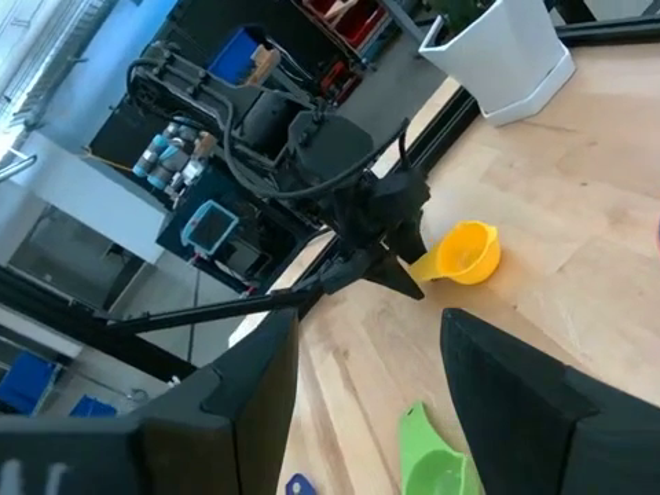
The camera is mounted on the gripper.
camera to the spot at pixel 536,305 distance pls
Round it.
The depth of the spot at pixel 536,305 is 39 cm.
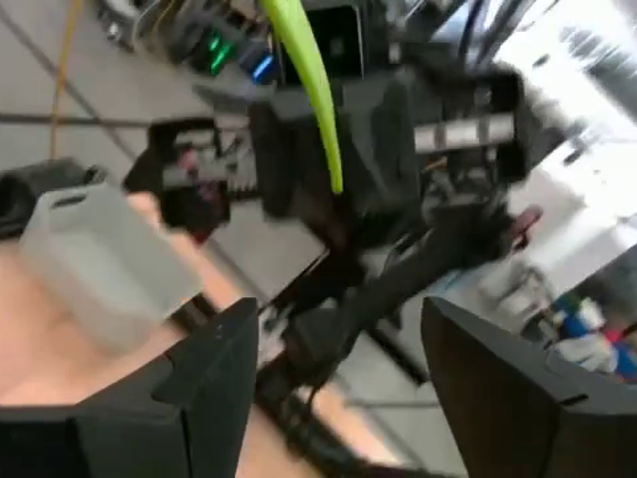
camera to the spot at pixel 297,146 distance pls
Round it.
The depth of the spot at pixel 297,146 is 19 cm.
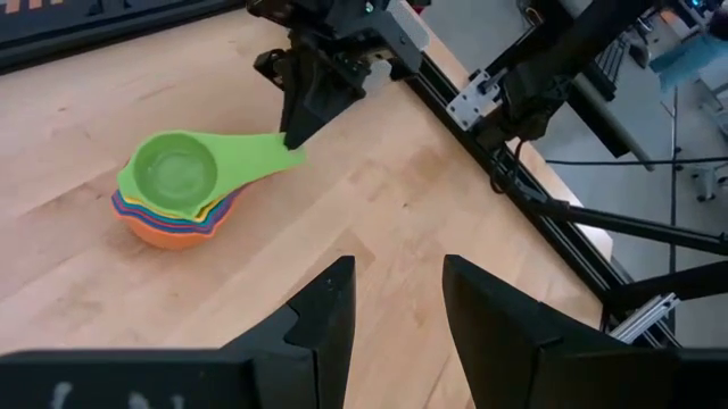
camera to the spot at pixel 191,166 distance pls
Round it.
The depth of the spot at pixel 191,166 is 28 cm.
